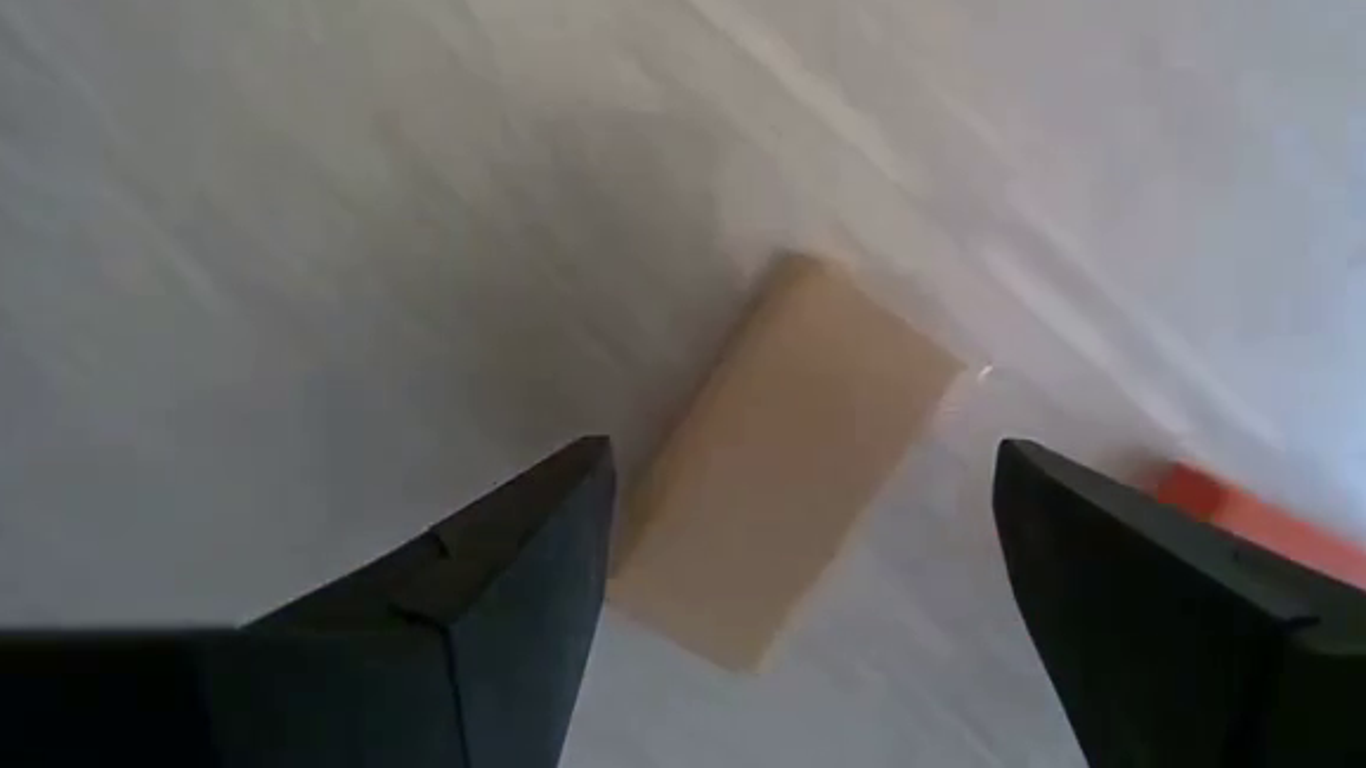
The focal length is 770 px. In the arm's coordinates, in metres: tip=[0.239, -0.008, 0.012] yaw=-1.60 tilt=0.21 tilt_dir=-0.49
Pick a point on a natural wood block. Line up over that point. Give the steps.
Natural wood block: pixel (807, 414)
Where the gripper would land: (801, 448)
Offset right in the picture ≈ 0.001 m
Offset up in the picture ≈ 0.005 m
Picture right, in the arm's axes = (cos(yaw), sin(yaw)) = (cos(-1.60), sin(-1.60)) = (-0.029, -1.000)
Picture up, in the arm's axes = (-sin(yaw), cos(yaw)) = (1.000, -0.029)
Move = offset right * picture right + offset up * picture up = 0.001 * (-0.029, -1.000) + 0.005 * (1.000, -0.029) = (0.005, -0.001) m
New position = tip + move = (0.239, -0.008) + (0.005, -0.001) = (0.244, -0.009) m
Distance to move = sqrt(0.005^2 + (-0.001)^2) = 0.005 m
Lined up before the move (within 0.02 m)? 0.005 < 0.02, so yes
